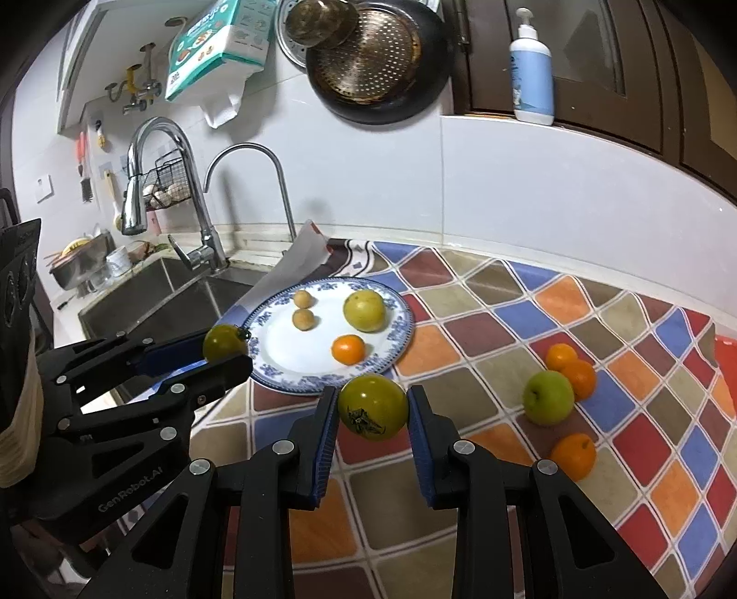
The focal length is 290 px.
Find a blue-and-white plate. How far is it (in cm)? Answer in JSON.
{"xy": [293, 361], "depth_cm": 30.9}
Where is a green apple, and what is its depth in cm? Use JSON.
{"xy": [548, 398], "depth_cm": 19.5}
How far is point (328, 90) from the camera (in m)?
0.313
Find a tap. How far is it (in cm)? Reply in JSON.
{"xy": [211, 252], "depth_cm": 55.7}
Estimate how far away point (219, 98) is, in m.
0.357
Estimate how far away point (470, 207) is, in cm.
38.1
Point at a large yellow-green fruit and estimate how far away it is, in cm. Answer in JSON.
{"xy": [364, 310], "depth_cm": 31.6}
